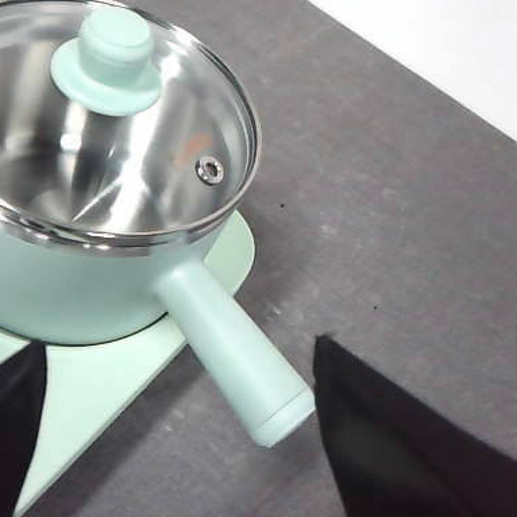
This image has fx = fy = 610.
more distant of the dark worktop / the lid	dark worktop
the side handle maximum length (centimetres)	8.2
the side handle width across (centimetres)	2.8
